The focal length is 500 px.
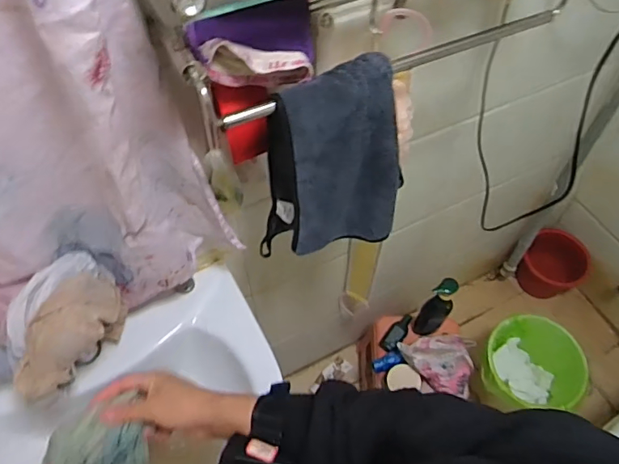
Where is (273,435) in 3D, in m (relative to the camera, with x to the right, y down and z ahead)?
(-0.037, 0.206, 0.503)

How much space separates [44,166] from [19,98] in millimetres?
95

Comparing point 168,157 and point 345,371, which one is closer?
point 168,157

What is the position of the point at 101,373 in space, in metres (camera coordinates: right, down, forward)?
(-0.341, 0.233, 0.824)

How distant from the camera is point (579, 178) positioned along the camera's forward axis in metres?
1.444

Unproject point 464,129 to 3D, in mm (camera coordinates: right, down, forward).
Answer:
(391, -258, 1245)

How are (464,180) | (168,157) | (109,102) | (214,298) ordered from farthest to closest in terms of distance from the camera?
(464,180) → (214,298) → (168,157) → (109,102)

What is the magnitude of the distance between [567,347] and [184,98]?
1.133 meters

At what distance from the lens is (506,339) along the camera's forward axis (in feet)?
4.538

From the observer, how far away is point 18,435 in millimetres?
764

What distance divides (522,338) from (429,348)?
1.100 feet

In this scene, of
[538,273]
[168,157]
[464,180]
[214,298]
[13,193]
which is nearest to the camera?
[13,193]

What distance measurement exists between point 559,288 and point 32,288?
59.39 inches

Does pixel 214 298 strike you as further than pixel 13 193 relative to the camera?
Yes

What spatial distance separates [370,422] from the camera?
476 millimetres

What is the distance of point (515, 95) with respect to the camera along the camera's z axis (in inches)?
42.78

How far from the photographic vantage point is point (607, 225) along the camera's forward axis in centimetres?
137.9

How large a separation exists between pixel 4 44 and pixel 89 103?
0.088 meters

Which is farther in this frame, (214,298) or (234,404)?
(214,298)

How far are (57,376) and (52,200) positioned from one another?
0.719ft

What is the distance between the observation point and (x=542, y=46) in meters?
0.971

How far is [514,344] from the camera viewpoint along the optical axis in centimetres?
137.0

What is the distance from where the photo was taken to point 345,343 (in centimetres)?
158.1
